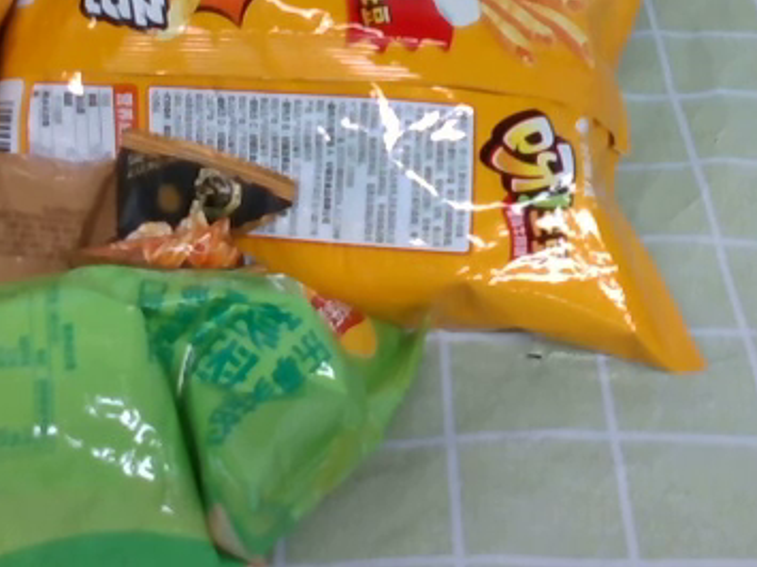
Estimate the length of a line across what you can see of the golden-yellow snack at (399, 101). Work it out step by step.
Real span ~ 20.6 cm
Endpoints: (3, 61), (625, 124)
Span in the image = sqrt((625 - 3)**2 + (124 - 61)**2) = 625 px
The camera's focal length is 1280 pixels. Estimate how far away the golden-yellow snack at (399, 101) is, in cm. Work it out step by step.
Distance = focal length * real span / span in the image = 1280 * 20.6 / 625 = 42.2 cm
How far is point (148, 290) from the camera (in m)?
0.319
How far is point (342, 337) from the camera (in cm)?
36.8
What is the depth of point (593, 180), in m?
0.399
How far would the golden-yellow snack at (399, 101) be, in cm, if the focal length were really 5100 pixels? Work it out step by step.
Distance = focal length * real span / span in the image = 5100 * 20.6 / 625 = 168.1 cm
